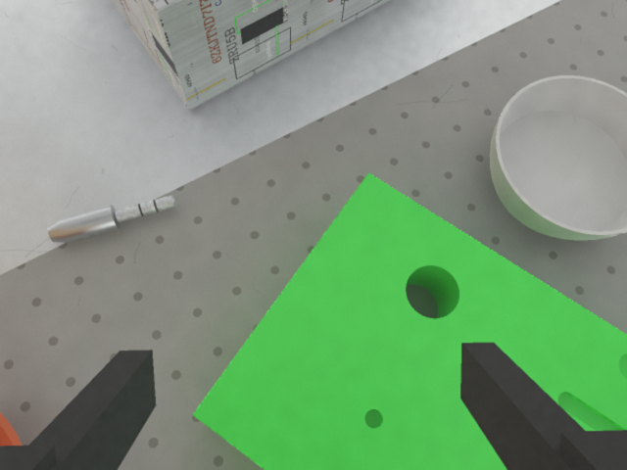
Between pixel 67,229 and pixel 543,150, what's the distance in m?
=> 0.25
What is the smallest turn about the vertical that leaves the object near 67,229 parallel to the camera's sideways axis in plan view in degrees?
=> 18
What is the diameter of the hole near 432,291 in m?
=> 0.02
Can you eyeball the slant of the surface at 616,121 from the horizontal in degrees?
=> 74
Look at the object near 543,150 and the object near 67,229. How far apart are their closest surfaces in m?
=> 0.16
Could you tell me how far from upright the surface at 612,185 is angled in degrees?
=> 90
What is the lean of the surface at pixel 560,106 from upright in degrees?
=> 22
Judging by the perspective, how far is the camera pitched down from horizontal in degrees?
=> 71
